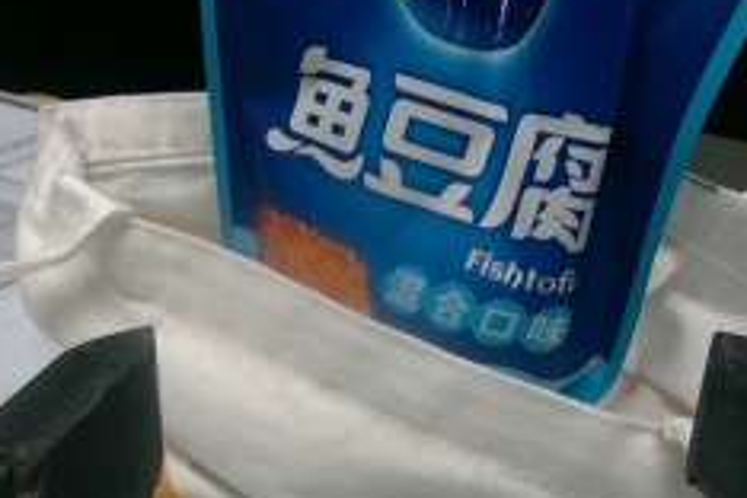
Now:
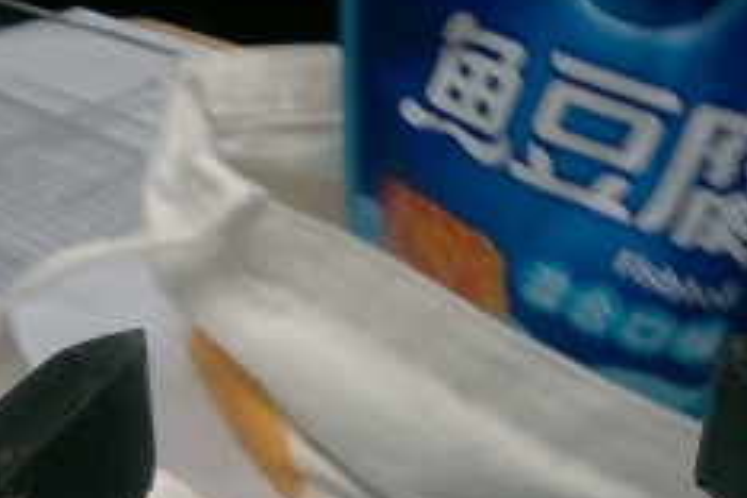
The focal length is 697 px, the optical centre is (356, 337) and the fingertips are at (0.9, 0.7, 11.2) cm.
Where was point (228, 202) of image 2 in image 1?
[93, 219]
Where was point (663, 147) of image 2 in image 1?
[496, 152]
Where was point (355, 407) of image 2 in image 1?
[227, 412]
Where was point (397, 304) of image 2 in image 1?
[261, 306]
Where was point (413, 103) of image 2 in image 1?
[279, 133]
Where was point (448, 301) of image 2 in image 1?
[308, 296]
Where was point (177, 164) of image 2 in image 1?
[48, 195]
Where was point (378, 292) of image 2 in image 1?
[242, 296]
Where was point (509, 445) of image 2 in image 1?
[373, 432]
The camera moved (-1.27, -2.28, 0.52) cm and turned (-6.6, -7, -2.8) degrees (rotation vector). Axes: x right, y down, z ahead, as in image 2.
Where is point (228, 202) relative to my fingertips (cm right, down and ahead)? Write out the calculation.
In image 1: (93, 219)
Lens distortion: small
With the camera's turn undone = (93, 219) rotated by (6.6, 7, 2.8) degrees = (189, 130)
Disparity in y = 130 − 202 = -72 px
Pixels from centre = 130 − 337 = -207 px
Depth = (focal length × move down − pixels from centre × move ahead) / disparity = (697 × (-2.28) − (-207) × 0.52) / (-72) = (-1589.16 − (-107.64)) / (-72) = -1481.52 / (-72) = 20.6 cm
Right of the camera = (x − centre x) × depth / focal length = (228 − 356) × 20.6 / 697 = -3.8 cm
Down from the camera = (y − centre y) × depth / focal length = (202 − 337) × 20.6 / 697 = -4.0 cm
From the fingertips = (right, down, depth) − fingertips = (-3.8, -4.0, 20.6) − (0.9, 0.7, 11.2) = (-4.7, -4.7, 9.4) cm
Between the fingers? no
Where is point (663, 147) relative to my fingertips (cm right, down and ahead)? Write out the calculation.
In image 1: (496, 152)
Lens distortion: small
With the camera's turn undone = (496, 152) rotated by (6.6, 7, 2.8) degrees = (606, 65)
Disparity in y = 65 − 147 = -82 px
Pixels from centre = 65 − 337 = -272 px
Depth = (focal length × move down − pixels from centre × move ahead) / disparity = (697 × (-2.28) − (-272) × 0.52) / (-82) = (-1589.16 − (-141.44)) / (-82) = -1447.72 / (-82) = 17.7 cm
Right of the camera = (x − centre x) × depth / focal length = (663 − 356) × 17.7 / 697 = 7.8 cm
Down from the camera = (y − centre y) × depth / focal length = (147 − 337) × 17.7 / 697 = -4.8 cm
From the fingertips = (right, down, depth) − fingertips = (7.8, -4.8, 17.7) − (0.9, 0.7, 11.2) = (6.9, -5.5, 6.5) cm
Between the fingers? no
